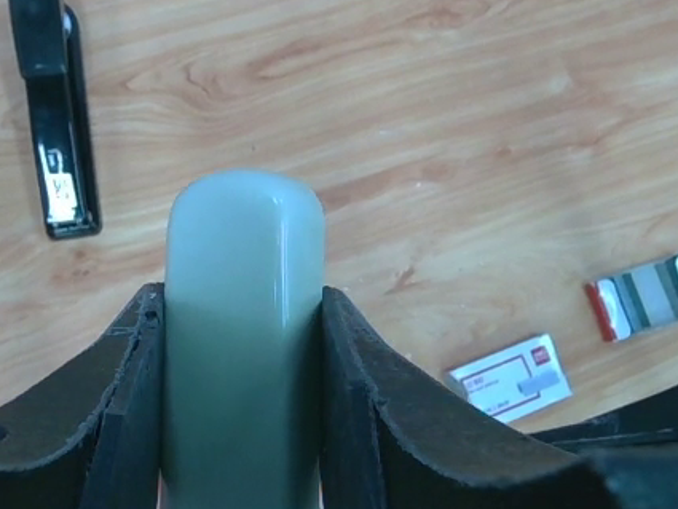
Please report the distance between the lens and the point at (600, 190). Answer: Maybe 473 millimeters.
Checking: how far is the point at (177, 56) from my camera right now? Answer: I'd estimate 424 millimeters.
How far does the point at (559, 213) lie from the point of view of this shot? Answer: That's 463 millimeters.
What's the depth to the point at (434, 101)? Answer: Approximately 458 millimeters.
